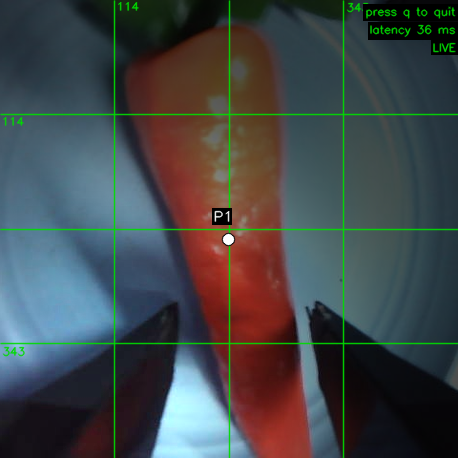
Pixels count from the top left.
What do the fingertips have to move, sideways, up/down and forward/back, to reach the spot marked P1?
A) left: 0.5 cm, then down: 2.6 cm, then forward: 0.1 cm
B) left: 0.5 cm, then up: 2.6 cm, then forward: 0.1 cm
B
